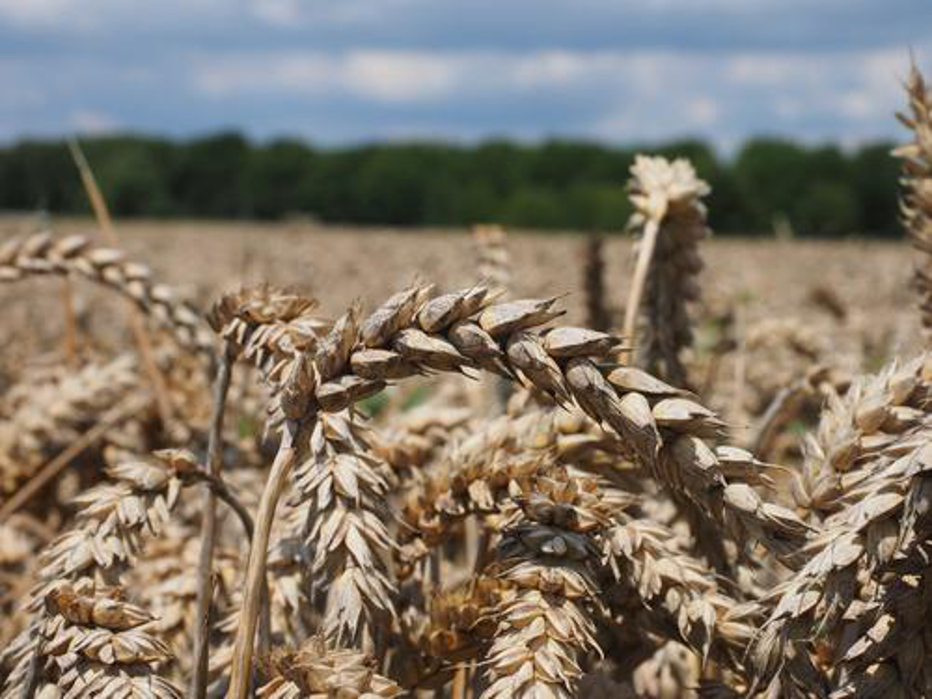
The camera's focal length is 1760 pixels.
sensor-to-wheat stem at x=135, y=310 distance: 63 centimeters
